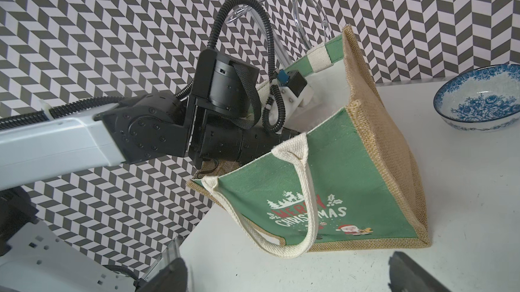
Query: To grab the canvas bag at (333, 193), do I steer left or right? Answer in a sentence.
Result: The answer is right.
Query: how far forward must the claw go to be level with the canvas bag
(Unit: inches) Roughly is fine. Tell me briefly.
Result: 5 inches or so.
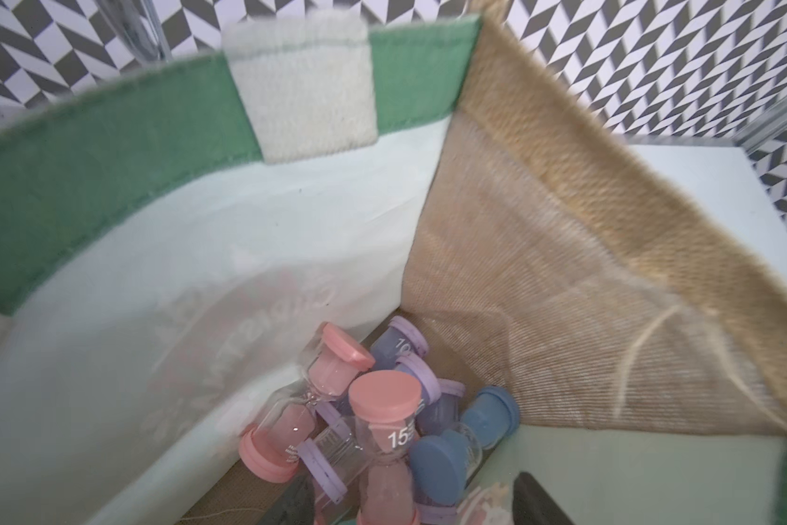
Query: To grab the canvas bag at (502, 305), do I steer left or right? Answer in a sentence.
Result: The answer is right.
Query: how far forward must the claw go to be level with the canvas bag
(Unit: inches) Roughly is fine. Tell me briefly.
Result: 4 inches or so.
